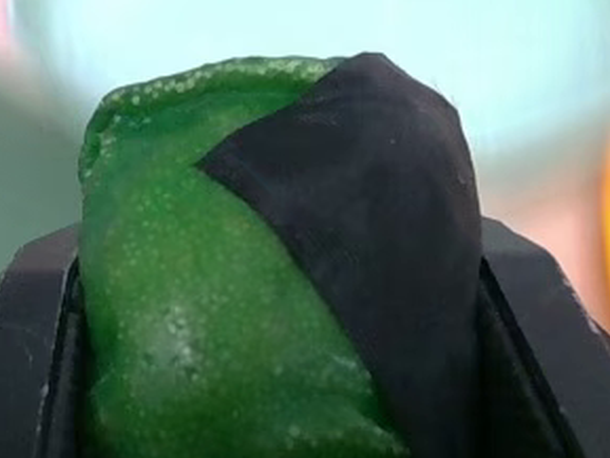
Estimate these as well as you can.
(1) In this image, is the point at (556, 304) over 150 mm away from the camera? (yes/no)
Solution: no
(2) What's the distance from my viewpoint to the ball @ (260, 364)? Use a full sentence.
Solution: The distance from the camera to the ball @ (260, 364) comes out to 61 mm.
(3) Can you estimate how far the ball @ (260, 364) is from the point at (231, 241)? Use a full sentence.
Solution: Taking depth into account, the point at (231, 241) and the ball @ (260, 364) are 10 mm apart.
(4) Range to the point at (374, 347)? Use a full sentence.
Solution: In camera coordinates, the point at (374, 347) has a depth of 65 mm.
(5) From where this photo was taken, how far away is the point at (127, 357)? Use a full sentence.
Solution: Measured from the camera, the point at (127, 357) is 63 mm away.
